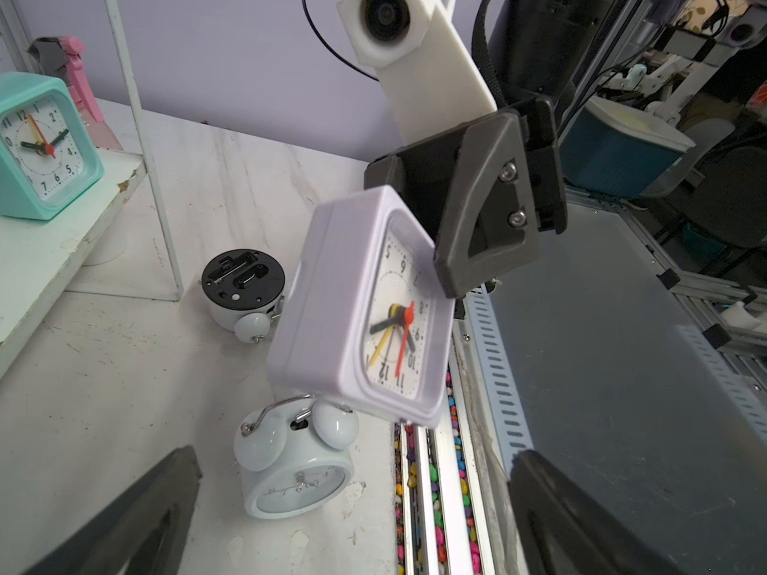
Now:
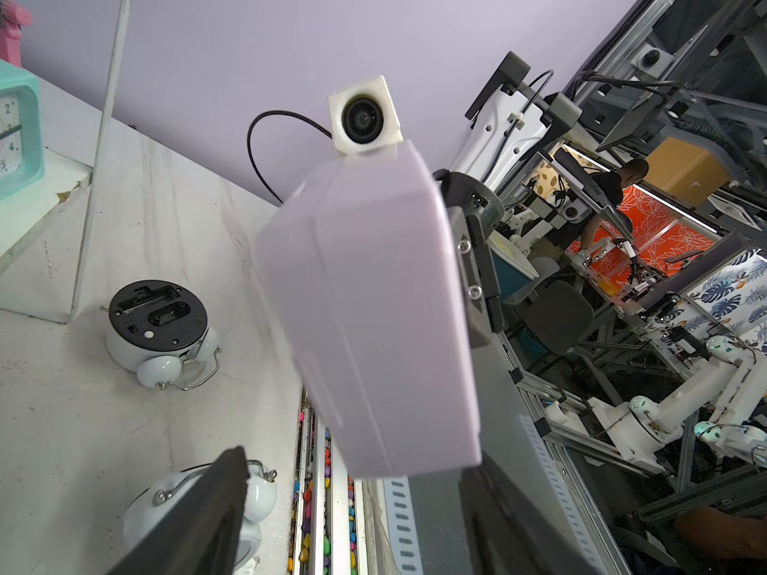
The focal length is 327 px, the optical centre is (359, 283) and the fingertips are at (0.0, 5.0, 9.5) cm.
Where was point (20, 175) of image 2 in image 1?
[85, 175]
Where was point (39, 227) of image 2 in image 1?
[107, 216]
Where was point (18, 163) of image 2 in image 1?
[81, 165]
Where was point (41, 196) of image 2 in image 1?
[104, 189]
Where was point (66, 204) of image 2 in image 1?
[128, 192]
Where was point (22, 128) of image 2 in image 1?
[70, 132]
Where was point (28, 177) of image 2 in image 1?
[91, 175]
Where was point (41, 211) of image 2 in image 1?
[106, 202]
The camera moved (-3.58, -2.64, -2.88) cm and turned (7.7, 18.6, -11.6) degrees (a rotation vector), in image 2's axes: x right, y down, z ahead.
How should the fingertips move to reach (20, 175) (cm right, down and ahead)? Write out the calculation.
Same point in image 1: (85, 175)
Lens distortion: small
Corrected for the turn = (85, 175) rotated by (-7.7, -18.6, 11.6) degrees = (-105, 104)
Disparity in x = -105 - 20 = -125 px
Pixels from centre = -105 - 359 = -464 px
Depth = (focal length * move right - pixels from centre * move ahead) / disparity = (327 * (-3.58) - (-464) * (-2.88)) / (-125) = (-1170.66 - 1336.32) / (-125) = -2506.98 / (-125) = 20.1 cm
Right of the camera ~ -20.9 cm
Down from the camera ~ -6.3 cm
Offset = (right, down, depth) - fingertips = (-20.9, -6.3, 20.1) - (0.0, 5.0, 9.5) = (-20.9, -11.3, 10.6) cm
Between the fingers? no
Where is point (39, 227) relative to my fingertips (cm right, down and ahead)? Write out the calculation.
Same point in image 1: (107, 216)
Lens distortion: small
Corrected for the turn = (107, 216) rotated by (-7.7, -18.6, 11.6) degrees = (-87, 164)
Disparity in x = -87 - 39 = -126 px
Pixels from centre = -87 - 359 = -446 px
Depth = (focal length * move right - pixels from centre * move ahead) / disparity = (327 * (-3.58) - (-446) * (-2.88)) / (-126) = (-1170.66 - 1284.48) / (-126) = -2455.14 / (-126) = 19.5 cm
Right of the camera ~ -19.1 cm
Down from the camera ~ -3.1 cm
Offset = (right, down, depth) - fingertips = (-19.1, -3.1, 19.5) - (0.0, 5.0, 9.5) = (-19.1, -8.1, 10.0) cm
Between the fingers? no
